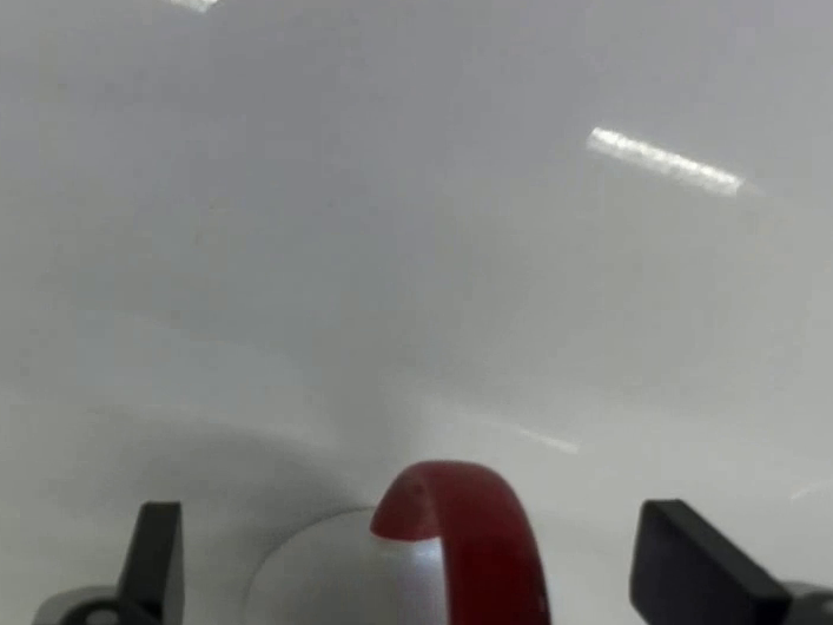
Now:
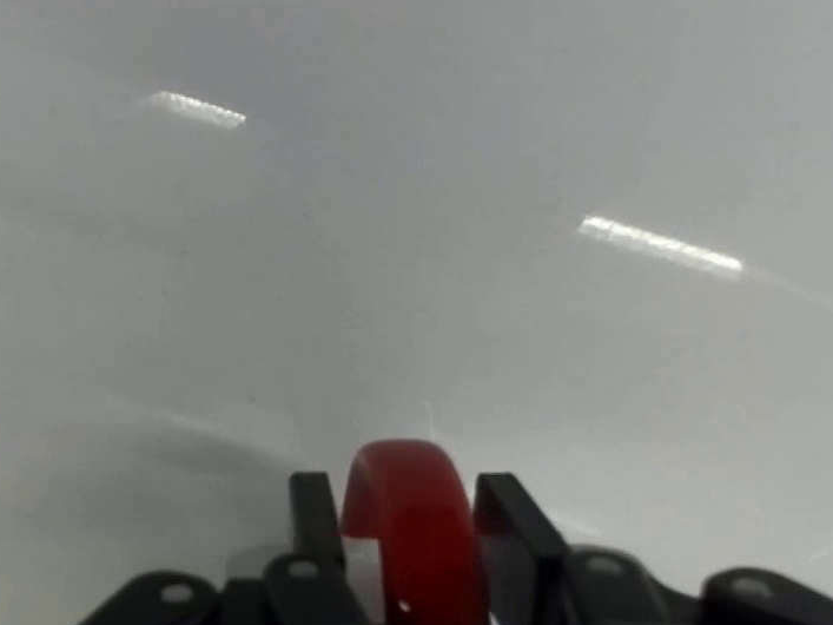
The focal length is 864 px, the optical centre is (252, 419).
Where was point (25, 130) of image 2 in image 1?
[28, 106]
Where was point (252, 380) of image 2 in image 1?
[265, 372]
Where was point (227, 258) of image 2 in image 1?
[244, 248]
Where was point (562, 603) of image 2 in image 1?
on the gripper
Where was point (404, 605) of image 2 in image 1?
moved
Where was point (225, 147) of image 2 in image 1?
[246, 132]
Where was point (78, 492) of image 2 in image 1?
[81, 477]
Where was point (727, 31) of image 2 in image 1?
out of view
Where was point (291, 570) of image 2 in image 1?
on the gripper
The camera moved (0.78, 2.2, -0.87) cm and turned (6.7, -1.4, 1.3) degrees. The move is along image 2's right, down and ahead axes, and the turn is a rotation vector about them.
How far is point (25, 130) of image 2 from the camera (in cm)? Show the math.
In image 1: (28, 106)
Lens distortion: small
Corrected for the turn = (28, 106) rotated by (-6.7, 1.4, -1.3) degrees = (52, 222)
Shift in y = 222 − 130 = 92 px
Pixels from centre = 222 − 419 = -197 px
Depth = (focal length × move down − pixels from centre × move ahead) / shift = (864 × 2.2 − (-197) × (-0.87)) / 92 = (1900.8 − 171.39) / 92 = 1729.41 / 92 = 18.8 cm
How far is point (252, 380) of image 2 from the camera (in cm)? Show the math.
In image 1: (265, 372)
Lens distortion: small
Corrected for the turn = (265, 372) rotated by (-6.7, 1.4, -1.3) degrees = (286, 473)
Shift in y = 473 − 380 = 93 px
Pixels from centre = 473 − 419 = 54 px
Depth = (focal length × move down − pixels from centre × move ahead) / shift = (864 × 2.2 − 54 × (-0.87)) / 93 = (1900.8 − (-46.98)) / 93 = 1947.78 / 93 = 20.9 cm
